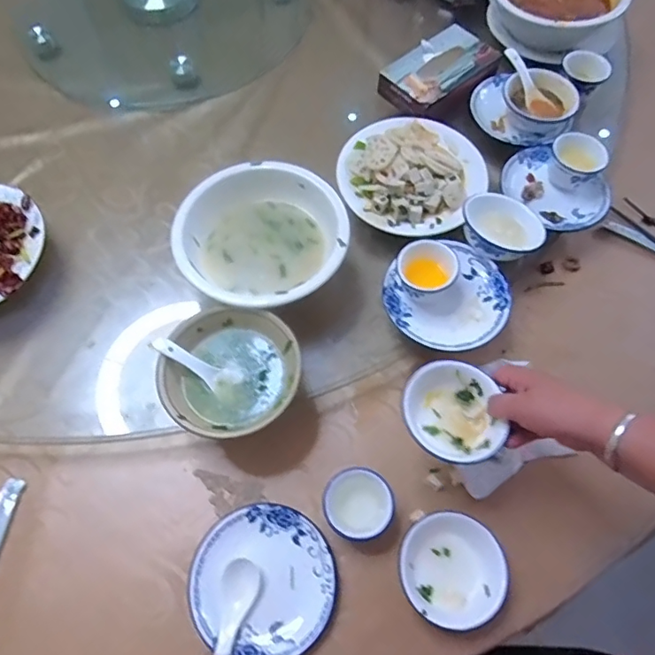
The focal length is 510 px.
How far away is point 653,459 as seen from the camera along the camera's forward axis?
428 mm

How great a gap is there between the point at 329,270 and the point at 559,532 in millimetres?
408

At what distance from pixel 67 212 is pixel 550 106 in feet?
2.517

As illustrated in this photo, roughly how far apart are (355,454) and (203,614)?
24.2 centimetres

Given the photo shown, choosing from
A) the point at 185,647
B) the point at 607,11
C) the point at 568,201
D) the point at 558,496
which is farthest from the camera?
the point at 607,11

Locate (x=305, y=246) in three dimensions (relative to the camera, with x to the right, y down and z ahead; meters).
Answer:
(-0.029, -0.109, 0.691)

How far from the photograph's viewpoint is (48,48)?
939mm

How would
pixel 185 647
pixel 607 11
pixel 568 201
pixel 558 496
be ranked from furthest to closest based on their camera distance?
pixel 607 11 → pixel 568 201 → pixel 558 496 → pixel 185 647

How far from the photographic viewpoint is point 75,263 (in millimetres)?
755

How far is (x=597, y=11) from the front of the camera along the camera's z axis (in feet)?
2.820

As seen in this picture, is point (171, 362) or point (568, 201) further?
point (568, 201)

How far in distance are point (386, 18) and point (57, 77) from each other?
633 millimetres

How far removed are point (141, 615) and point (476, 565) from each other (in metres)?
0.378

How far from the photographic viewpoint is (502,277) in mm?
679

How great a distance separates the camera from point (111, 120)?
2.936 feet

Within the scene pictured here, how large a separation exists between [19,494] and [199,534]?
0.755 ft

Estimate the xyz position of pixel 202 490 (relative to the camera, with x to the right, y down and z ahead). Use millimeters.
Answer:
(-153, 199, 626)

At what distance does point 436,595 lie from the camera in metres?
0.561

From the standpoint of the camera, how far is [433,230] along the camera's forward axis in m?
0.718

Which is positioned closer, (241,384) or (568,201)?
(241,384)

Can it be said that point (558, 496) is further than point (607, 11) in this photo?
No

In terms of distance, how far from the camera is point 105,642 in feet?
1.851

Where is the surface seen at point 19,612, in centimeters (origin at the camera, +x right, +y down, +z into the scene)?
(-34.5, 32.0, 57.6)
